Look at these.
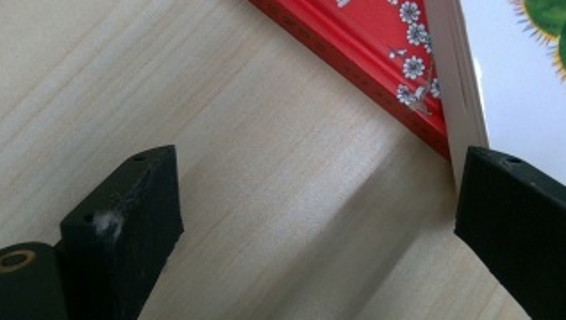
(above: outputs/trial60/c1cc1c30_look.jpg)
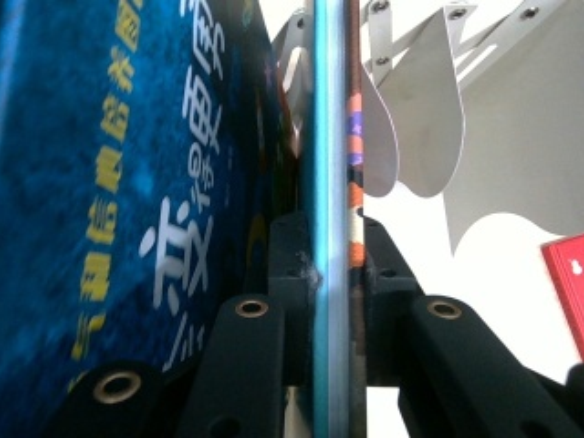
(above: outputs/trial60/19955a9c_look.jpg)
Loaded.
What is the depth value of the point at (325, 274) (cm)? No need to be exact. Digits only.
8
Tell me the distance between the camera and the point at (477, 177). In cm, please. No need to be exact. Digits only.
34
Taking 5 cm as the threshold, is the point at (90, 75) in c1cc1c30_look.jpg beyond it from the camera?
yes
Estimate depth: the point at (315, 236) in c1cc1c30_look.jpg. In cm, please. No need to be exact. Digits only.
11
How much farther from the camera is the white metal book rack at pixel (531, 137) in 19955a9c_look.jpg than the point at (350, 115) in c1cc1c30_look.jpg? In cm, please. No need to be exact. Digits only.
15
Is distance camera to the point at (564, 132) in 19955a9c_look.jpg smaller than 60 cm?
yes
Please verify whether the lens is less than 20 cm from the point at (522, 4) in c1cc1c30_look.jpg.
yes
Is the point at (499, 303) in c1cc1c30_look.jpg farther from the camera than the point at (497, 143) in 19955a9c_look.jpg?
no
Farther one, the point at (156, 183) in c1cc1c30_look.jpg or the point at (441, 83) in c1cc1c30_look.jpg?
point at (441, 83) in c1cc1c30_look.jpg
